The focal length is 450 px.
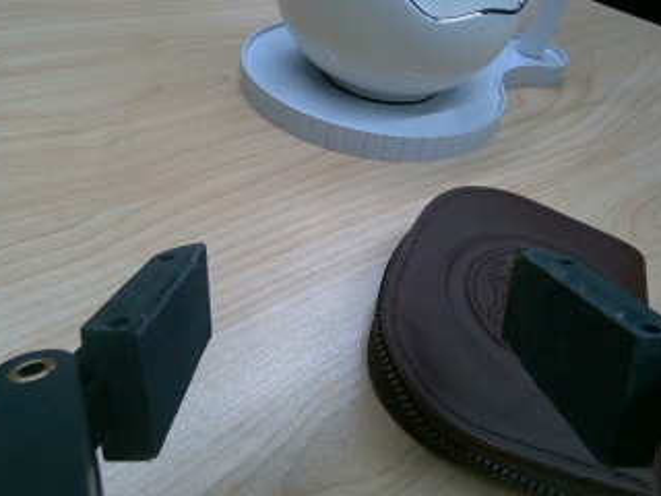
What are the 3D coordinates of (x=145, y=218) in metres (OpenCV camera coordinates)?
(-0.076, -0.012, 0.182)

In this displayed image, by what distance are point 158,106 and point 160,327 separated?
0.204 meters

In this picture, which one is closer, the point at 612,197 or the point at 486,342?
the point at 486,342

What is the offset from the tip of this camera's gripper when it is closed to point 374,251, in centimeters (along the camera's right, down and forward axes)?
(1.3, -0.6, 7.6)

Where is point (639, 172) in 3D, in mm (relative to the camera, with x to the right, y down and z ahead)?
(183, -45, 270)

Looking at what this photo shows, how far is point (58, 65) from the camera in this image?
0.256m

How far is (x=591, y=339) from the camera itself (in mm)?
76

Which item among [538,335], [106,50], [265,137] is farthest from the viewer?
[106,50]

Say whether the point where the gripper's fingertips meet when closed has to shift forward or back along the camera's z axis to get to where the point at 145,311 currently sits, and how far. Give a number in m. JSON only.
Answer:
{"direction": "back", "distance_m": 0.045}

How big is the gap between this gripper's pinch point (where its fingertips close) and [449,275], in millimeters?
49

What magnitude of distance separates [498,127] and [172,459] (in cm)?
25.9

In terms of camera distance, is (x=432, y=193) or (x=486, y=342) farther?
(x=432, y=193)

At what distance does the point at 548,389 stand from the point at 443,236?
0.080m

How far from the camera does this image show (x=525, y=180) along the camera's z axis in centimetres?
24.6

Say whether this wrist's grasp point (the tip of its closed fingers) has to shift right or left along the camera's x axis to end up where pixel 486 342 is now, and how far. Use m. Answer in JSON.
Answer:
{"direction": "right", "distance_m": 0.041}

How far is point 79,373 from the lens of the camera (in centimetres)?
6.1

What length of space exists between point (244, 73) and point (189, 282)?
205 mm

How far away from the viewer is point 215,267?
6.69 inches

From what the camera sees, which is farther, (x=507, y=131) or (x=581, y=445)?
(x=507, y=131)

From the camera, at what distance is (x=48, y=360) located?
0.204 feet

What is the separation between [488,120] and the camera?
261 millimetres

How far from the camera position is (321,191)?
0.213 m

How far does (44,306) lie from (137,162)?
8.5cm

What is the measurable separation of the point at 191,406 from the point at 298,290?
0.057 metres

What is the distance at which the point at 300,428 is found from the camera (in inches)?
5.23

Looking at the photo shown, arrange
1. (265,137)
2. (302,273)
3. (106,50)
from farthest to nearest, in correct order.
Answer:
(106,50) > (265,137) > (302,273)

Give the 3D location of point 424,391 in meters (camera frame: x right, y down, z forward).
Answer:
(0.025, 0.038, 0.120)
